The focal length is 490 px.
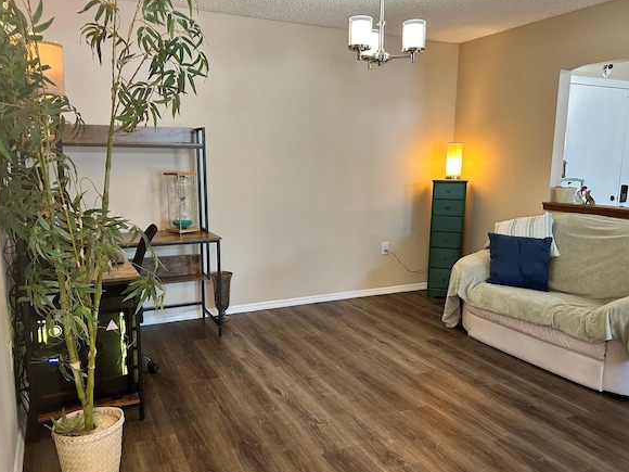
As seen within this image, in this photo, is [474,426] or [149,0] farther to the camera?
[474,426]

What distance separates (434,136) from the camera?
504 cm

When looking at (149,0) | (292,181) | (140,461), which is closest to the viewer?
(149,0)

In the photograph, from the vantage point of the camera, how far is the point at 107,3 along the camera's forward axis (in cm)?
184

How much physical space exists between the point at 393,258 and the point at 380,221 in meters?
0.43

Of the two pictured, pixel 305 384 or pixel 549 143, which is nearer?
pixel 305 384

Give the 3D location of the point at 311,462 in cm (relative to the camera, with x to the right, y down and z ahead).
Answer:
(-1, 104, 226)

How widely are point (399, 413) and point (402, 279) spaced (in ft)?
8.39

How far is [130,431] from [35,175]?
4.48ft

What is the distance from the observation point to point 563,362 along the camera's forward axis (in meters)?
3.13

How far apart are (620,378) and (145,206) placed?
3.46m

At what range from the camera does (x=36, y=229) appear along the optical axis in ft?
5.31

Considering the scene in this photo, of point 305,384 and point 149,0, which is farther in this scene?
point 305,384

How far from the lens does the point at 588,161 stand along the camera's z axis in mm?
4969

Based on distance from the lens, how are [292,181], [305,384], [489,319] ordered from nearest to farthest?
[305,384] < [489,319] < [292,181]

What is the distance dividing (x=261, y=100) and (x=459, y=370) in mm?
2654

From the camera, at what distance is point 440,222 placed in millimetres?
4784

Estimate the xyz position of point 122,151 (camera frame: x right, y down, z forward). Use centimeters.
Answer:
(-146, -64, 378)

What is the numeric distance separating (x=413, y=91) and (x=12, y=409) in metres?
4.15

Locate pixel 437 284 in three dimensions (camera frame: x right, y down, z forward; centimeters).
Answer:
(121, 48, 484)

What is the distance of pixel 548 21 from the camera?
4.06 metres

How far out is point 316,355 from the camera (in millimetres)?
3479

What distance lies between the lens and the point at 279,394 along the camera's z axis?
2.90 meters
